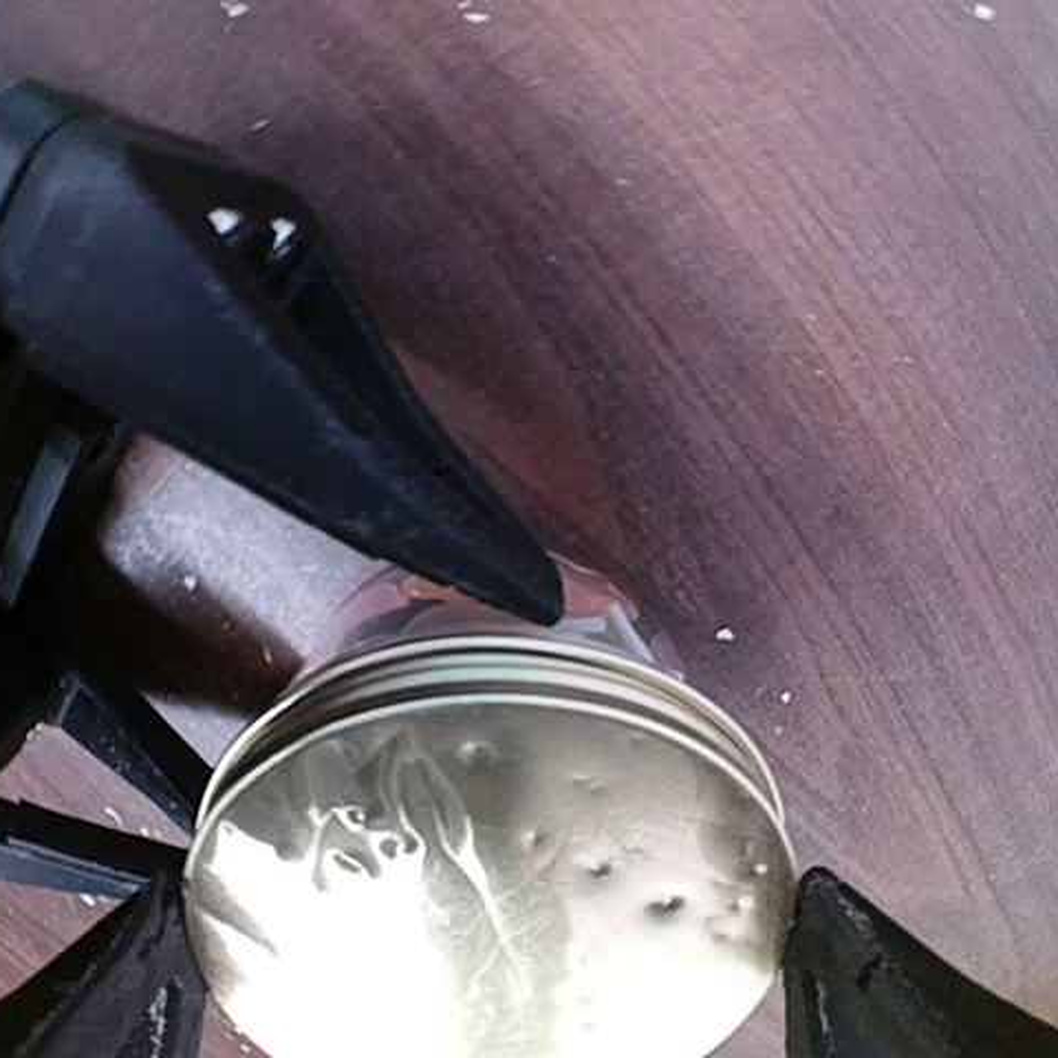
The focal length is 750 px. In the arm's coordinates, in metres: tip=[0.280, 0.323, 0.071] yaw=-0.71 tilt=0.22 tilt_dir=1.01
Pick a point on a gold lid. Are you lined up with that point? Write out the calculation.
Gold lid: pixel (474, 865)
Spot straight below the gripper: (490, 925)
Offset right in the image ≈ -0.002 m
Offset up in the image ≈ 0.017 m
Image right, in the arm's axes = (cos(yaw), sin(yaw)) = (cos(-0.71), sin(-0.71)) = (0.758, -0.652)
Image up, in the arm's axes = (-sin(yaw), cos(yaw)) = (0.652, 0.758)
Move = offset right × image right + offset up × image up = -0.002 × (0.758, -0.652) + 0.017 × (0.652, 0.758) = (0.010, 0.014) m
Target = tip + move = (0.280, 0.323) + (0.010, 0.014) = (0.290, 0.337) m
Length of the move = √(0.010² + 0.014²) = 0.017 m
Lined up (within 0.02 m)? 0.017 < 0.02, so yes
